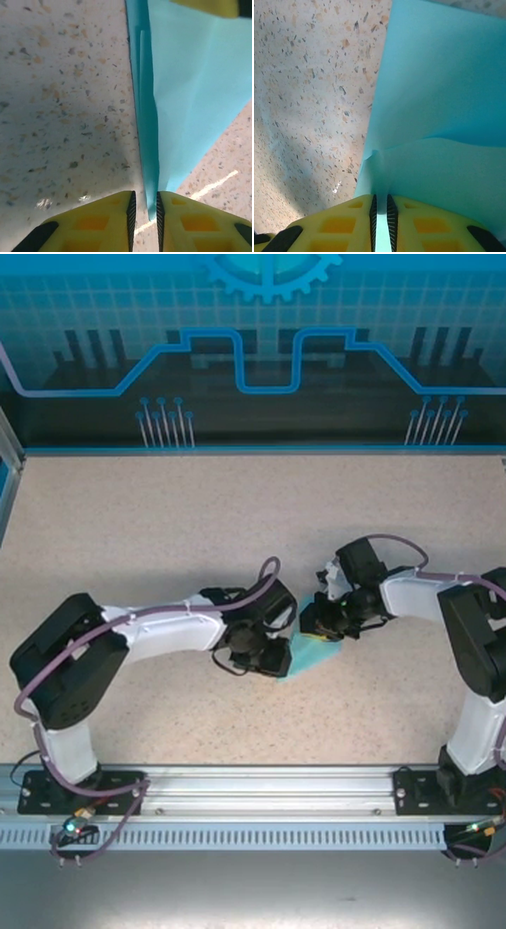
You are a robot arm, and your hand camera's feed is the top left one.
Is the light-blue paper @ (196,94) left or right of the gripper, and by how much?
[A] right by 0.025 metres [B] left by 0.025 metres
A
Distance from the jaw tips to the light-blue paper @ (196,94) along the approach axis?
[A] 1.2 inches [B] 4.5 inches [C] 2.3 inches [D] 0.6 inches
A
